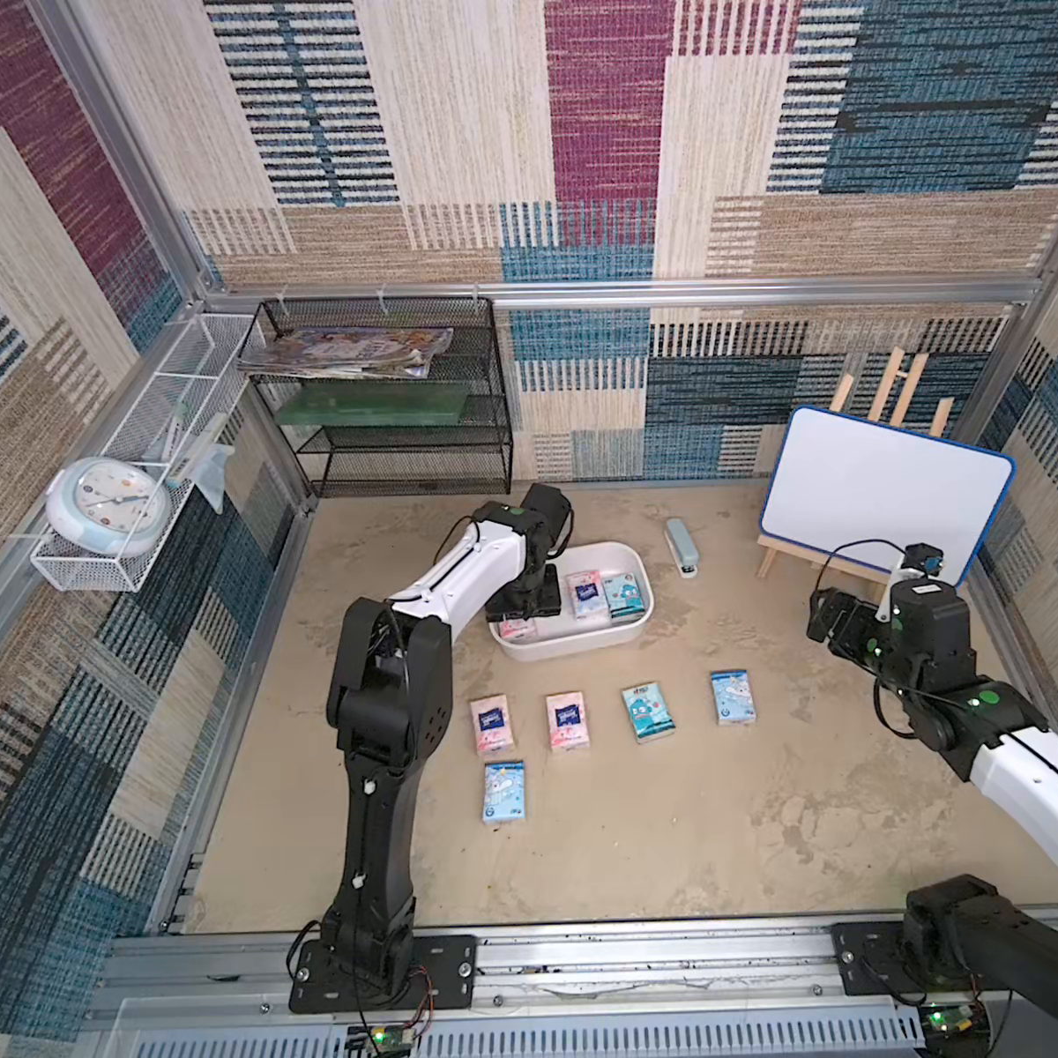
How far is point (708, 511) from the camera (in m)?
1.189
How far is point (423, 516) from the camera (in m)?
1.194
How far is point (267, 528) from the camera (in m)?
1.153
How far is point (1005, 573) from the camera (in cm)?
109.5
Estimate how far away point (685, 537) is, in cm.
110.2
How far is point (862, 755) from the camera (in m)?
0.905
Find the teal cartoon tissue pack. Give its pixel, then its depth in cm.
(646, 707), 92.5 cm
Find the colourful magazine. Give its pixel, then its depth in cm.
(288, 357), 84.4 cm
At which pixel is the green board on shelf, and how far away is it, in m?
(315, 403), 1.002 m
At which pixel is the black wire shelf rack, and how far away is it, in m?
(333, 460), 1.157 m
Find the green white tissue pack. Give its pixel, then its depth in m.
(623, 592), 1.041 m
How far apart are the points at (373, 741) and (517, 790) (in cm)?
32.8
